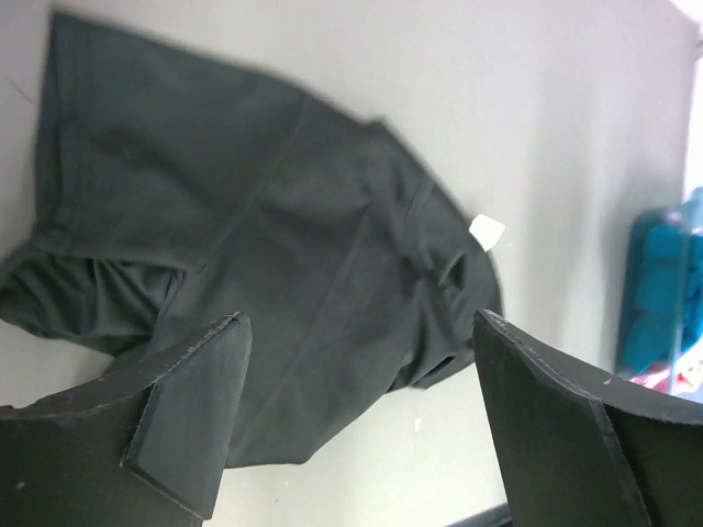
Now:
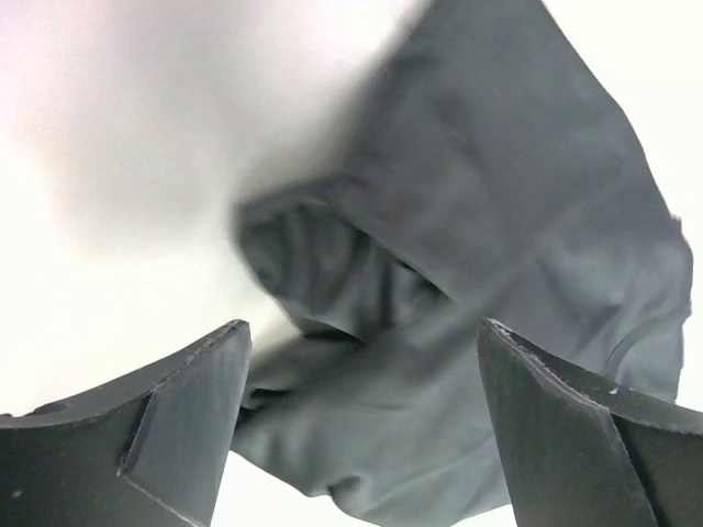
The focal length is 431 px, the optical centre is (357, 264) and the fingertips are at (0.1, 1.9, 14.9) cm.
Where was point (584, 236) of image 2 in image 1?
[293, 171]
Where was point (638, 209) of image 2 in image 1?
[330, 130]
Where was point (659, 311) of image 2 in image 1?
[409, 191]
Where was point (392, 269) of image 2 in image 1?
[123, 272]
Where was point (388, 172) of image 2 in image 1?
[76, 209]
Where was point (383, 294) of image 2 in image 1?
[136, 293]
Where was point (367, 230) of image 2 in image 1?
[81, 255]
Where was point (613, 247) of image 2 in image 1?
[324, 167]
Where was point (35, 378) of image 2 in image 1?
out of view
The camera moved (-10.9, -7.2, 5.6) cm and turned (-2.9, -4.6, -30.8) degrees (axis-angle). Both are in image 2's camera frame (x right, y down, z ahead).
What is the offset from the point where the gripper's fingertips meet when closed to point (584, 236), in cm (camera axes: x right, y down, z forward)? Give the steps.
Match in image 1: (293, 171)
Lens distortion: small
With the camera's turn undone = (293, 171) rotated by (2.9, 4.6, 30.8) degrees = (389, 138)
Shift in x = 389 - 584 = -195 px
Pixels from centre = 389 - 357 = 32 px
Depth = (focal length × move right - pixels from centre × move ahead) / shift = (431 × (-10.9) - 32 × 5.6) / (-195) = (-4697.9 - 179.2) / (-195) = -4877.1 / (-195) = 25.0 cm
Right of the camera ≈ 13.4 cm
Down from the camera ≈ -1.6 cm
From the fingertips = (right, down, depth) - fingertips = (13.4, -1.6, 25.0) - (0.1, 1.9, 14.9) = (13.3, -3.5, 10.1) cm
Between the fingers? no
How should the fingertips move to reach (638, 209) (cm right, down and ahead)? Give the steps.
Match in image 1: (330, 130)
Lens distortion: small
With the camera's turn undone = (330, 130) rotated by (2.9, 4.6, 30.8) degrees = (443, 120)
Shift in x = 443 - 638 = -195 px
Pixels from centre = 443 - 357 = 86 px
Depth = (focal length × move right - pixels from centre × move ahead) / shift = (431 × (-10.9) - 86 × 5.6) / (-195) = (-4697.9 - 481.6) / (-195) = -5179.5 / (-195) = 26.6 cm
Right of the camera ≈ 17.6 cm
Down from the camera ≈ -3.5 cm
From the fingertips = (right, down, depth) - fingertips = (17.6, -3.5, 26.6) - (0.1, 1.9, 14.9) = (17.5, -5.4, 11.7) cm
Between the fingers? no
